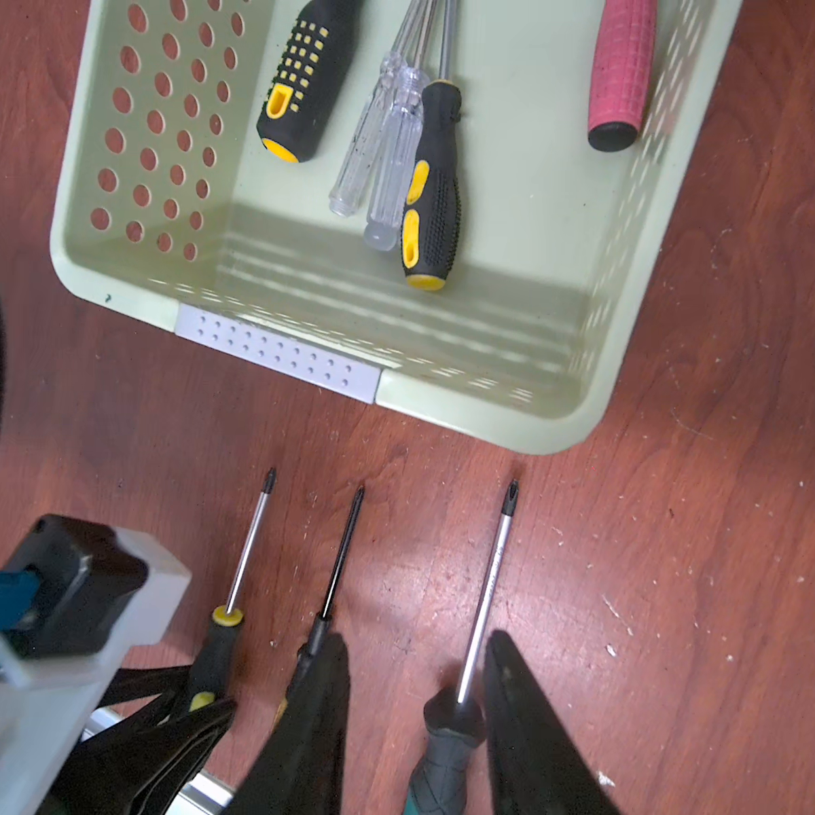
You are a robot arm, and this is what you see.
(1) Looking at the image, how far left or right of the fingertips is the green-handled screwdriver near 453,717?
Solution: 1.1cm to the right
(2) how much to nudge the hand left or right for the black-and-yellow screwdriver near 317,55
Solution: 5.2cm to the left
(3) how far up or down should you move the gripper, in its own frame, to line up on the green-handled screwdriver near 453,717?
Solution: 12.5cm down
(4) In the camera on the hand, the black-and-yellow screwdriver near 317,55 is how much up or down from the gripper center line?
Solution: 12.7cm up
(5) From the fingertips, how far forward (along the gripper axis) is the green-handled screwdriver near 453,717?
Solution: 6.4cm
